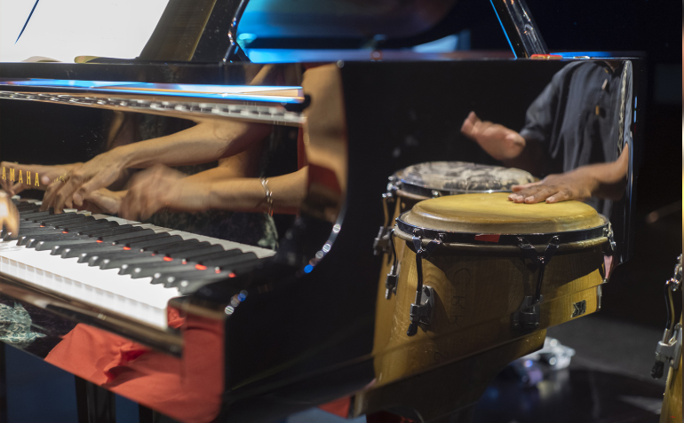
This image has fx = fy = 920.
Q: Can you tell how far the drum hardware bolt at <671, 332> is from the camera?
A: Depth: 1211 millimeters.
Q: distance the point at <466, 238> and the drum hardware bolt at <671, 332>
A: It's about 411 millimeters.
Q: I want to know how far the point at <187, 228> is from the camera.
A: Approximately 934 millimeters.
Q: The point at <537, 231> is how far from the camera?
A: The depth is 998 millimeters.
Q: Estimate the distance from the camera to the point at <466, 238>.
A: I'd estimate 966 millimeters.
